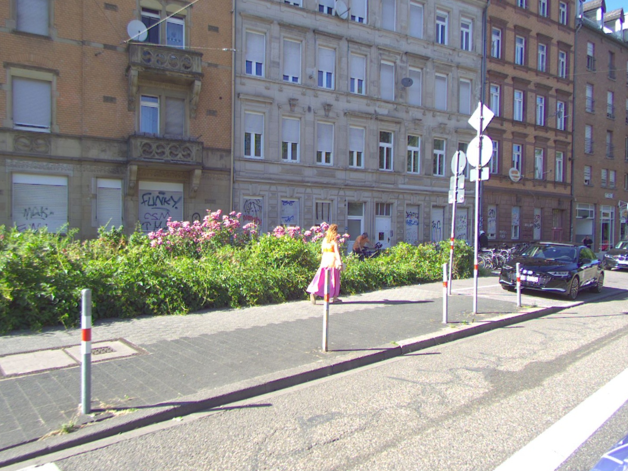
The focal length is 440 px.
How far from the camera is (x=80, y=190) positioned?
15.6 meters

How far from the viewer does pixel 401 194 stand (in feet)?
76.8

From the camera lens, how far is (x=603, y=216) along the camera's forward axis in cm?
3334

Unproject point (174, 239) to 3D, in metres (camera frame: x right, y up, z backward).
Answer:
(-3.65, -0.09, -11.18)

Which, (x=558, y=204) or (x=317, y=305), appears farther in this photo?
(x=558, y=204)

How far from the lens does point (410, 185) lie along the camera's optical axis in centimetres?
2364

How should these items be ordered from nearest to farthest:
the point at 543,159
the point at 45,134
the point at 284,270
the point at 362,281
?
the point at 284,270 → the point at 362,281 → the point at 45,134 → the point at 543,159

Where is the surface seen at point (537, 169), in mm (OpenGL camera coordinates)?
(13809, 3971, -29060)

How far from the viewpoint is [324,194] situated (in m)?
21.0

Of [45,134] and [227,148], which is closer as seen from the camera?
[45,134]

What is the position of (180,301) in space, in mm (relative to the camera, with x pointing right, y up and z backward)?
(-2406, -1139, -7678)

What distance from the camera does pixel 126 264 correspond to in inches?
299

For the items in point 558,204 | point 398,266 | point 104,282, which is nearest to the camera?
point 104,282

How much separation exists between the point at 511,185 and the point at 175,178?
20144 mm

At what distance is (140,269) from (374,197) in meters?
16.2

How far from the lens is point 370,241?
19016 mm

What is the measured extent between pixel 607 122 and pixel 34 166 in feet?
119

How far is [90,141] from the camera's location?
15.7 m

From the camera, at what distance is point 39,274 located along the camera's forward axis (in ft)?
21.7

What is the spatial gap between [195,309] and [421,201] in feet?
59.9

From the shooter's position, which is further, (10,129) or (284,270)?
(10,129)

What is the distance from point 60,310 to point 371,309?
18.3ft

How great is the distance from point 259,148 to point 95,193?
24.5 feet
